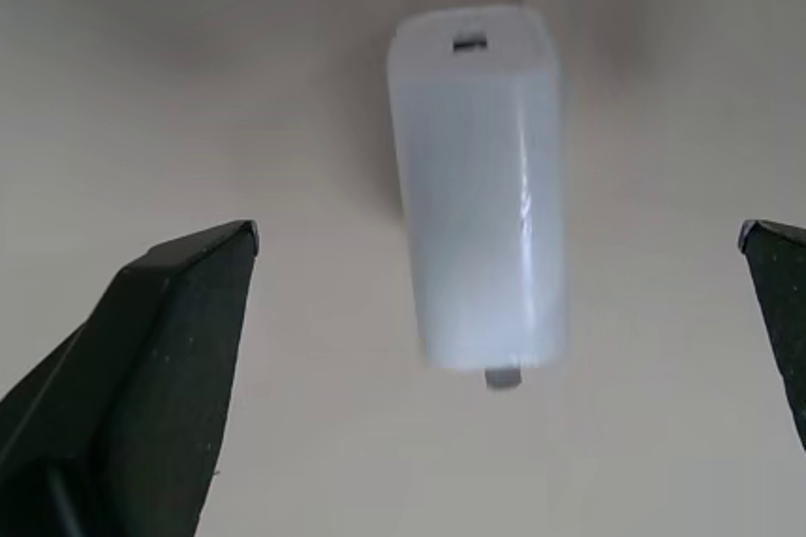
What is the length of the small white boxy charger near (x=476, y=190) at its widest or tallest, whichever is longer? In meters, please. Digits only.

0.055

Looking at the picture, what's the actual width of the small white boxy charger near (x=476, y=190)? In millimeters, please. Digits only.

23

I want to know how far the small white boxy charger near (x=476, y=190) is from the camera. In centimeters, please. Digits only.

10.1

